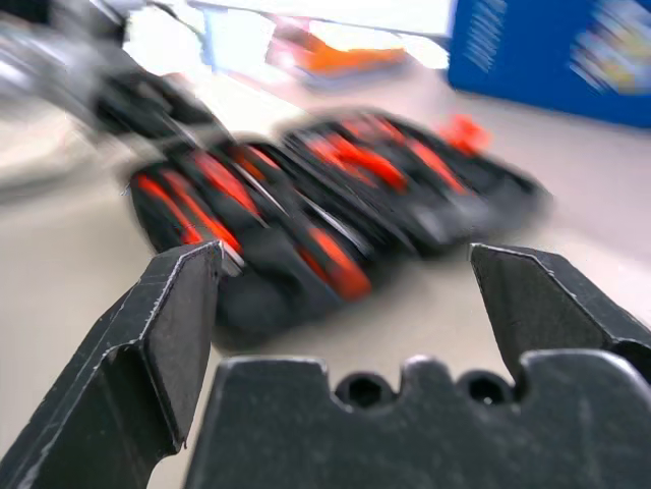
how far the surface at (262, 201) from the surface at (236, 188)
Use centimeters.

2.7

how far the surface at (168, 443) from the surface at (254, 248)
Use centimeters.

19.7

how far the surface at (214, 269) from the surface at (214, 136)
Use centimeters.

31.3

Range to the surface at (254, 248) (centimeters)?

26.3

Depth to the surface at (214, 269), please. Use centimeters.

10.1

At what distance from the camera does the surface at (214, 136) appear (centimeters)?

38.4

